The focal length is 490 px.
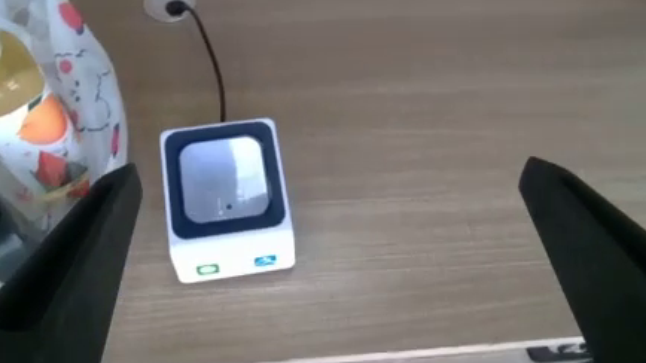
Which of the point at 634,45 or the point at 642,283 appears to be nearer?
the point at 642,283

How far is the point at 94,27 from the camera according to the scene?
1.726ft

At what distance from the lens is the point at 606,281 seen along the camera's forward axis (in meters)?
0.089

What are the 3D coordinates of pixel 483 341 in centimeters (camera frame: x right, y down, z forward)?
(12.5, 12.6, 38.7)

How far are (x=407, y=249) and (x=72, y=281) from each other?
0.366m

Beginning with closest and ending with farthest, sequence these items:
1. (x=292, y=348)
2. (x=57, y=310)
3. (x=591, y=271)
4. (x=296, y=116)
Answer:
1. (x=57, y=310)
2. (x=591, y=271)
3. (x=292, y=348)
4. (x=296, y=116)

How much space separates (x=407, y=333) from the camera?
385 mm

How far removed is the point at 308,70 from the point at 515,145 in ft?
0.720

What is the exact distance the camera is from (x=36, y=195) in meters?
0.412

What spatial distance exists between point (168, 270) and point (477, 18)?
43.8 cm

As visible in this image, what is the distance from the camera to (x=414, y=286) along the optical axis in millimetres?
405

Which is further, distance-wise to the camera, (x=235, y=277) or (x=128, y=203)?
(x=235, y=277)

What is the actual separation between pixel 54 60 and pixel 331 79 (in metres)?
0.270

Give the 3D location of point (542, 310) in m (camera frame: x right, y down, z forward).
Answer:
(0.178, 0.105, 0.404)

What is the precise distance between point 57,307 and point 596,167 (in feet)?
1.671

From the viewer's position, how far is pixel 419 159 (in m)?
0.469

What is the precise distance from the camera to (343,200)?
44.1 cm

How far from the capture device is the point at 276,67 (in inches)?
20.35

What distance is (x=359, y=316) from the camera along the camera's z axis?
38.8 cm

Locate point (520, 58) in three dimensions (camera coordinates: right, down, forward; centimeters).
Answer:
(21.2, -13.3, 54.7)

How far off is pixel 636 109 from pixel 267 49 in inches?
15.27

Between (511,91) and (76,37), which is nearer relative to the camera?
(76,37)

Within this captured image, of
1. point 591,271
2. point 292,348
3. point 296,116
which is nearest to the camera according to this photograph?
point 591,271
